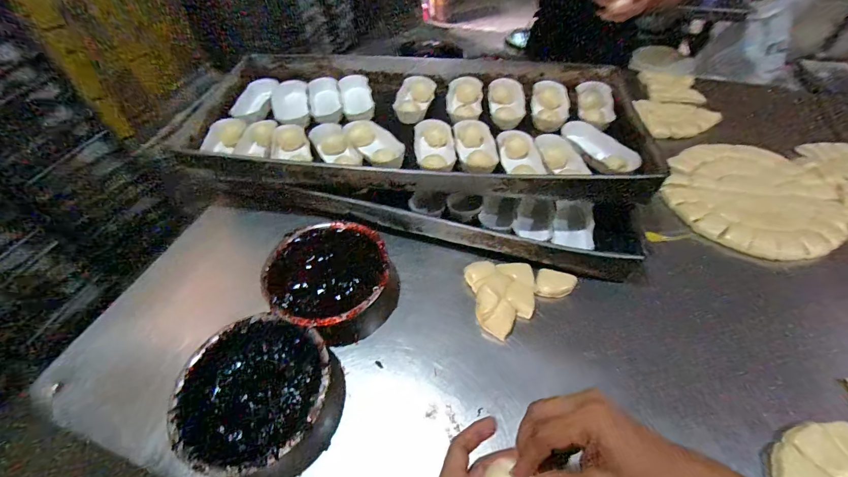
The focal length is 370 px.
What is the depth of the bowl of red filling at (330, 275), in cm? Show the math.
Opposite edges: (261, 283), (399, 283)
Real size ≈ 21.7 cm
Size in pixels = 399 - 261 = 138 px
Depth = focal length * real size / size in pixels = 370 * 21.7 / 138 = 58.2 cm
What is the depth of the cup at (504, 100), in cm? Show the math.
Opposite edges: (506, 77), (506, 130)
Real size ≈ 11.1 cm
Size in pixels = 130 - 77 = 53 px
Depth = focal length * real size / size in pixels = 370 * 11.1 / 53 = 77.5 cm
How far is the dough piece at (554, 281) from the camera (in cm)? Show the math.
Opposite edges: (535, 282), (577, 282)
Real size ≈ 6.7 cm
Size in pixels = 577 - 535 = 42 px
Depth = focal length * real size / size in pixels = 370 * 6.7 / 42 = 59.0 cm
